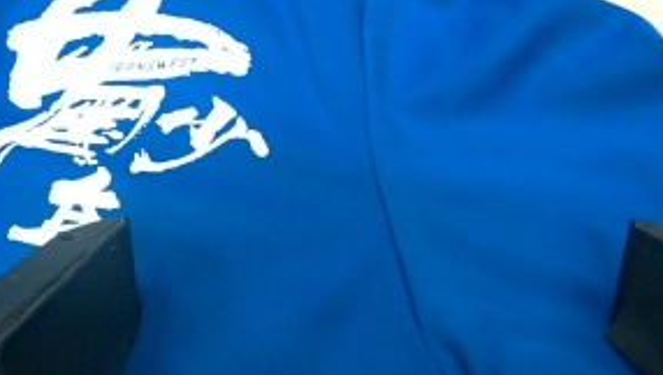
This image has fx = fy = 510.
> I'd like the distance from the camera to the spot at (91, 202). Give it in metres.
0.094 metres.
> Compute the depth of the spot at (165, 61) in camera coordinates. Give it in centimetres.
11.1 centimetres.
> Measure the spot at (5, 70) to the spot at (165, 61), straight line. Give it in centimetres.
3.5 centimetres.
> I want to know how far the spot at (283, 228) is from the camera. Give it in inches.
3.7 inches.
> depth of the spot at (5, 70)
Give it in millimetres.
110 millimetres.
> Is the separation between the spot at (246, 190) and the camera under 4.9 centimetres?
No.
